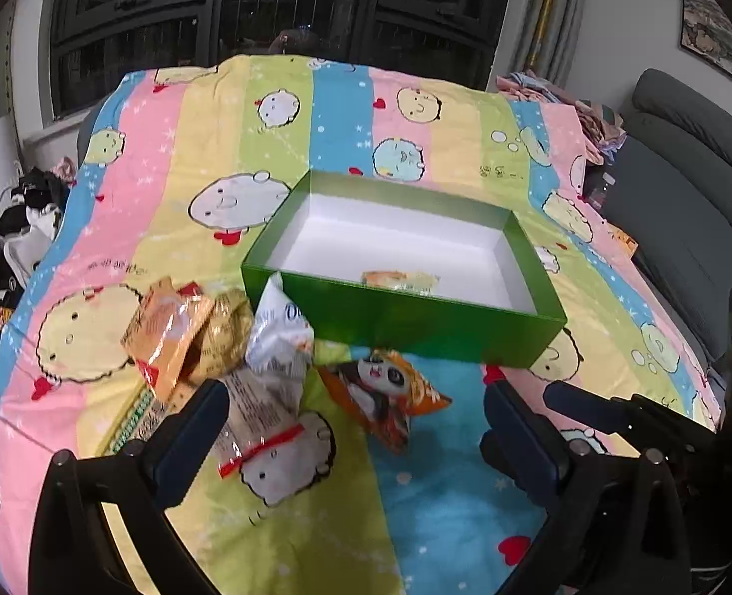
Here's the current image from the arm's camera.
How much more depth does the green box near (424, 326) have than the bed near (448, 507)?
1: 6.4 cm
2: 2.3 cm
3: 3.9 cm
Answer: 1
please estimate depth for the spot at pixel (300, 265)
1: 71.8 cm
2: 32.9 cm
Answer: 2
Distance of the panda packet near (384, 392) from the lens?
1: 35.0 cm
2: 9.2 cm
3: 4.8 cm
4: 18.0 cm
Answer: 4
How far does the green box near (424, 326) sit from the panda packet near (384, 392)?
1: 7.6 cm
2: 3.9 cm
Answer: 1
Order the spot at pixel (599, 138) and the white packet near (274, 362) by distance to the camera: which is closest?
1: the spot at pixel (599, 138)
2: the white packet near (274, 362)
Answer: 2
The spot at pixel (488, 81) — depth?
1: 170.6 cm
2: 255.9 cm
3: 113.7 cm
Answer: 3
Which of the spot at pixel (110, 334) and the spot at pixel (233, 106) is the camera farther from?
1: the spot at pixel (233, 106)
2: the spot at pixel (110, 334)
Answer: 1
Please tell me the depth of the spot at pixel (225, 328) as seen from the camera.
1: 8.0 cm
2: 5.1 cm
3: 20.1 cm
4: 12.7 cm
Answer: 3
